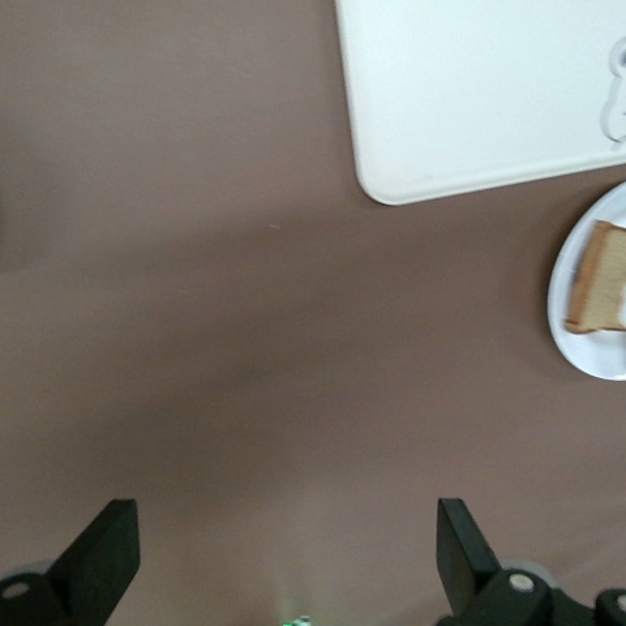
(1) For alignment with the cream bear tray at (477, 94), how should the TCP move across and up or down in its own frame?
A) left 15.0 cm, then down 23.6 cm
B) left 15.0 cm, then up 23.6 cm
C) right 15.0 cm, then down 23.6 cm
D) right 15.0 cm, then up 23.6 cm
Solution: D
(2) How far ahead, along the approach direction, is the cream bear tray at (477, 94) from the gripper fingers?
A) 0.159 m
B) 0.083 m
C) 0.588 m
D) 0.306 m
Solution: D
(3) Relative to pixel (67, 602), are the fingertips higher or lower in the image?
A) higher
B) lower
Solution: A
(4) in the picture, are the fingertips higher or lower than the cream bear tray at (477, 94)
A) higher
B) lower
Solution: B
